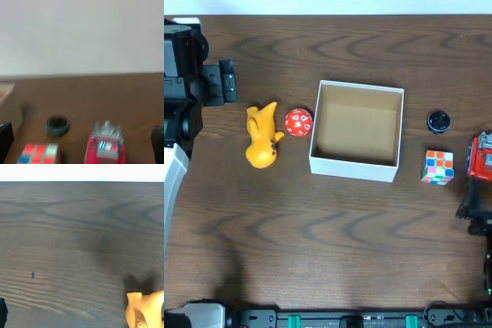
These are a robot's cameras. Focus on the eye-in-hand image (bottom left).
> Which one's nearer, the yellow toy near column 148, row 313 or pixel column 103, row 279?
The yellow toy near column 148, row 313.
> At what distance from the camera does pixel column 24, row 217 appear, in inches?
18.2 in.
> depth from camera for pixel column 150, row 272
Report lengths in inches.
13.9 in.
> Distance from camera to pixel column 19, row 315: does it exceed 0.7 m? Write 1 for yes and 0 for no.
0
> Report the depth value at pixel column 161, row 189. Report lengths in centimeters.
43.0 cm.
